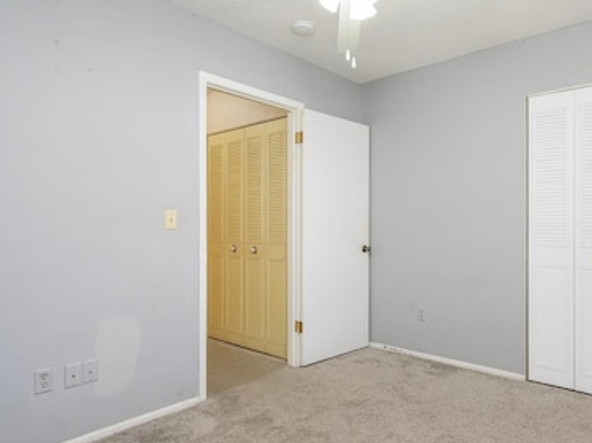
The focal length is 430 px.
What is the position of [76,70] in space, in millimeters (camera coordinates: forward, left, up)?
(2435, 1093, 782)

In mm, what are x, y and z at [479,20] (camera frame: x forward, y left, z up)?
(2662, -1228, 1340)

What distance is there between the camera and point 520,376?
9.37ft

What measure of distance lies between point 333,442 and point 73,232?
5.60 ft

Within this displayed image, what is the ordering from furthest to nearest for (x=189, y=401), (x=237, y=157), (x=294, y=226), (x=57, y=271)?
(x=237, y=157)
(x=294, y=226)
(x=189, y=401)
(x=57, y=271)

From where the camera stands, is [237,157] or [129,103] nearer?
[129,103]

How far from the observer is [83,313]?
2435 mm

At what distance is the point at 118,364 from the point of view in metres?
2.56

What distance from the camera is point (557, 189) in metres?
2.69

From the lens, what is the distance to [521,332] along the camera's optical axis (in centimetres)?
286

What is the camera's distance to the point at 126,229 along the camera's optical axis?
259 cm

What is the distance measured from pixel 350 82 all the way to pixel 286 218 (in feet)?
4.75

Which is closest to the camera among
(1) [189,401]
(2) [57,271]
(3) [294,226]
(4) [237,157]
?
(2) [57,271]

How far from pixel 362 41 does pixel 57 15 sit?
1846mm

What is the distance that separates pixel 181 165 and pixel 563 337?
277 centimetres

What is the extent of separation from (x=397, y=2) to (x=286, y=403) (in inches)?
101

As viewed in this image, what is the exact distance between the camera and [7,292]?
2.22m

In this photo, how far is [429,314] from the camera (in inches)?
136

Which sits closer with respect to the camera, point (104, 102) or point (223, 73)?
point (104, 102)

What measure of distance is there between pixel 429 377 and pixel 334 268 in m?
1.18

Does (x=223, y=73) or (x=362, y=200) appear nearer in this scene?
(x=223, y=73)

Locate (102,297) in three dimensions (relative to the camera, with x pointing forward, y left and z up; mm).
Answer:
(2499, 998, -405)

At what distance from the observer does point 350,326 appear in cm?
378
